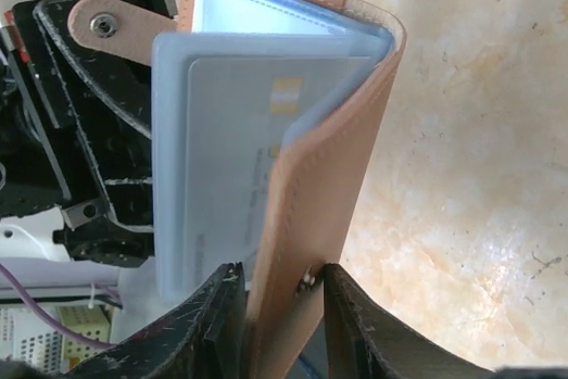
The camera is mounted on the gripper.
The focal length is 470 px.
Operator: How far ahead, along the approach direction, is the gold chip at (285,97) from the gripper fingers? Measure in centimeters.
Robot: 2.1 centimetres
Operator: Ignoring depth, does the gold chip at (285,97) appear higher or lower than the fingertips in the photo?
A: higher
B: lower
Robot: A
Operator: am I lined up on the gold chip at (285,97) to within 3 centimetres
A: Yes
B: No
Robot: B
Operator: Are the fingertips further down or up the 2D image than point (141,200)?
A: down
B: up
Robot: A
